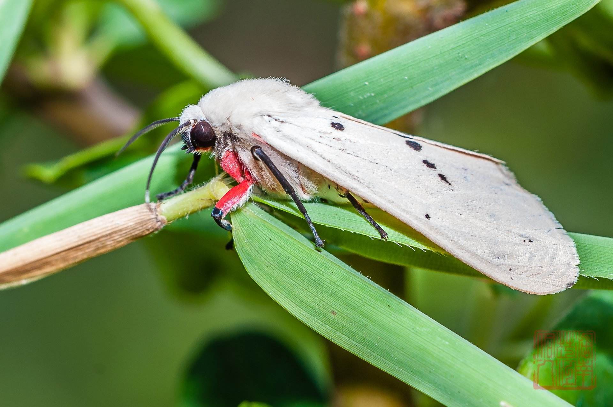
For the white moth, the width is 0.7 cm.
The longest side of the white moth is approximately 2.4 cm.
